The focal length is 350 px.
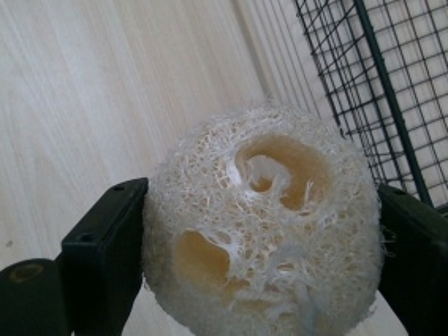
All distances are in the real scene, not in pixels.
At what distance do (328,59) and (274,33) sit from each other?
0.04 m

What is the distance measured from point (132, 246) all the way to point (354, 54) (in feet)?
0.64

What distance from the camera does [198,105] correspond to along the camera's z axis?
216mm

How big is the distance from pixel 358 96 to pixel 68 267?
0.20 meters

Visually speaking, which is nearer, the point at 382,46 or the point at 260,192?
the point at 260,192

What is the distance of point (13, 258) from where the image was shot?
0.21m

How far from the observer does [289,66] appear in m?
0.22

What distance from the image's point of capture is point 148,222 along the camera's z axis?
3.35 inches

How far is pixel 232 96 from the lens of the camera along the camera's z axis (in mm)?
217

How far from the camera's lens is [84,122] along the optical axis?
214 millimetres

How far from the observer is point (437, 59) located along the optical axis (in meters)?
0.22

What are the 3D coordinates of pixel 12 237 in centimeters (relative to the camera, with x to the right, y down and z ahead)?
(-13.5, 4.4, 21.4)

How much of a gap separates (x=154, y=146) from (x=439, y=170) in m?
0.18

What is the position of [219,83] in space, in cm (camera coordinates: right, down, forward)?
(-0.3, -5.3, 21.6)

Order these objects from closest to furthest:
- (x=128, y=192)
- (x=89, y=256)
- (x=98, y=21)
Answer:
(x=89, y=256), (x=128, y=192), (x=98, y=21)

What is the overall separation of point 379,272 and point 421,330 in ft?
0.05

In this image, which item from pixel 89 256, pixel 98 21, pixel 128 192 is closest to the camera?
pixel 89 256

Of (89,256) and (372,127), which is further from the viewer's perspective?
(372,127)

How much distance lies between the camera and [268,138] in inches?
3.28

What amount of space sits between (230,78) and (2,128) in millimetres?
146

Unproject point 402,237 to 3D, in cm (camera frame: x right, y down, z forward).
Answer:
(4.1, 1.6, 7.8)

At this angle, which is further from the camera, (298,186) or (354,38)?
(354,38)

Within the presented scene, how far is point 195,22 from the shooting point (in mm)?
215
